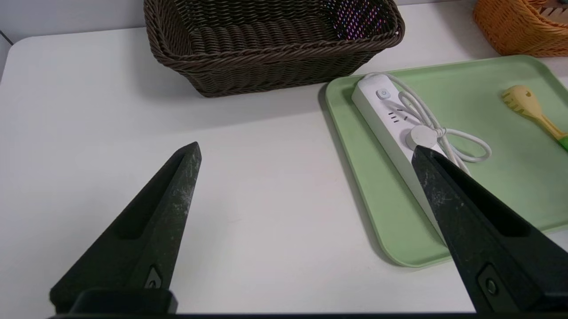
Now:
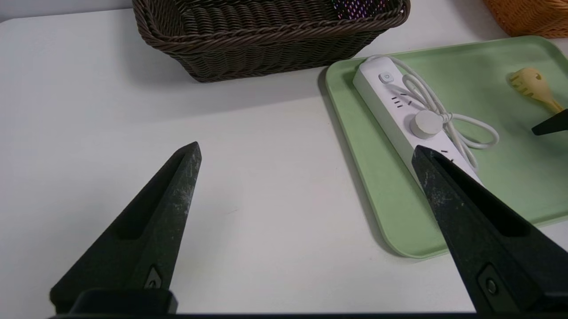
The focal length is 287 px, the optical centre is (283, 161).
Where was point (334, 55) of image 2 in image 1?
[334, 72]
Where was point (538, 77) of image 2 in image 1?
[527, 94]
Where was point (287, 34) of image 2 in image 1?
[289, 53]
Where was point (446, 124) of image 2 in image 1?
[440, 138]
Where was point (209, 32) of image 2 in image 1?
[215, 50]
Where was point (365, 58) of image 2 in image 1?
[363, 75]
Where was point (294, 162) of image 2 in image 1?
[296, 174]
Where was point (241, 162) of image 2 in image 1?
[245, 174]
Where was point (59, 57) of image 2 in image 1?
[73, 73]
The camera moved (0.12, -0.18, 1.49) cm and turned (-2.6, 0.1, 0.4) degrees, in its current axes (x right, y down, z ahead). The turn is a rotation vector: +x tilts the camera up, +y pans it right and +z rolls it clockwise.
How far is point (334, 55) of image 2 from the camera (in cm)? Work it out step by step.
In image 1: (334, 72)
Lens distortion: small
Without the rotation = (334, 72) rotated by (2.6, -0.1, -0.4) degrees = (334, 57)
Parallax in y = 57 - 55 = 2 px, too small to triangulate
Depth by eye ~ 37.8 cm
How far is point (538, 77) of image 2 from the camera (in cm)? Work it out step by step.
In image 1: (527, 94)
Lens distortion: small
Without the rotation = (527, 94) rotated by (2.6, -0.1, -0.4) degrees = (529, 78)
Parallax in x = 529 - 538 = -9 px, too small to triangulate
Depth by eye ~ 39.9 cm
